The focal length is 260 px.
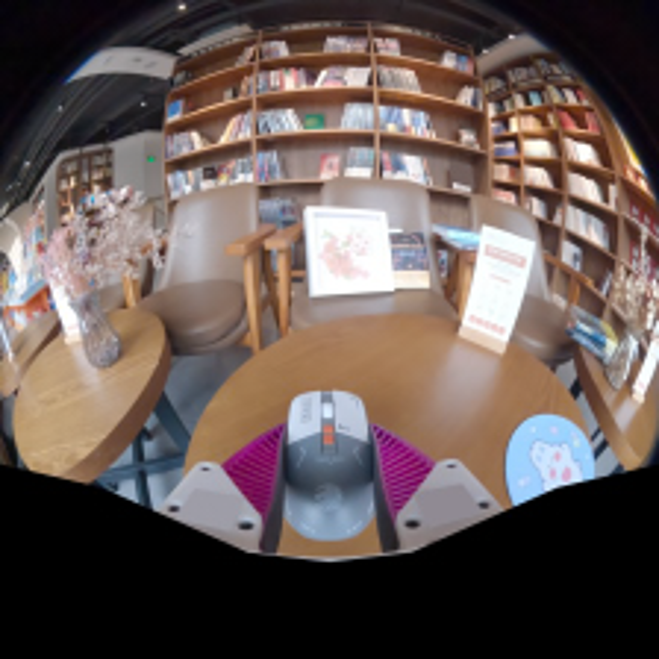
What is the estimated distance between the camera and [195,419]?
0.910 m

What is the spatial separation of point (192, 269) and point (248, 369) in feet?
2.721

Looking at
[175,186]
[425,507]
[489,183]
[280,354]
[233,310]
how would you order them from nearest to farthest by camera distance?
1. [425,507]
2. [280,354]
3. [233,310]
4. [489,183]
5. [175,186]

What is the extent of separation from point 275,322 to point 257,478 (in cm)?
130.1

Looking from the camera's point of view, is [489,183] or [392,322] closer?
[392,322]

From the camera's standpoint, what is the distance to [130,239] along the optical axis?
288mm

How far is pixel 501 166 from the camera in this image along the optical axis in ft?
7.365

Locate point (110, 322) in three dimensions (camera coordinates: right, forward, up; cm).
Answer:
(-59.1, 49.8, 1.7)

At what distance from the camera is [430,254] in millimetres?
901

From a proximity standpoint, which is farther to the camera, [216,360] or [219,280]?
[216,360]

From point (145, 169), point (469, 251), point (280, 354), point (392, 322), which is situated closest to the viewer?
point (280, 354)

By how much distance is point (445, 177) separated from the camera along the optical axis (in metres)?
1.659

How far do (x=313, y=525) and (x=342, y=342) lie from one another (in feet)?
1.111

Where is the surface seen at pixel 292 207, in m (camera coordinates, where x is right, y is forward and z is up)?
(-0.266, 1.699, 0.870)

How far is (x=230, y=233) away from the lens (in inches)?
37.64

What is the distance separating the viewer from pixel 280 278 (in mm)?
801

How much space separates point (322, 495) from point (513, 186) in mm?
3660

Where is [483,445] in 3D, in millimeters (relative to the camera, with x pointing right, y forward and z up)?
(190, 251, -145)

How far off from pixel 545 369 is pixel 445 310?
41.2 centimetres

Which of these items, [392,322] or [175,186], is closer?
[392,322]

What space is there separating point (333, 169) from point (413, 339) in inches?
69.26

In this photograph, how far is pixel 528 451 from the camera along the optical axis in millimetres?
224

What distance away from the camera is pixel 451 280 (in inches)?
42.13
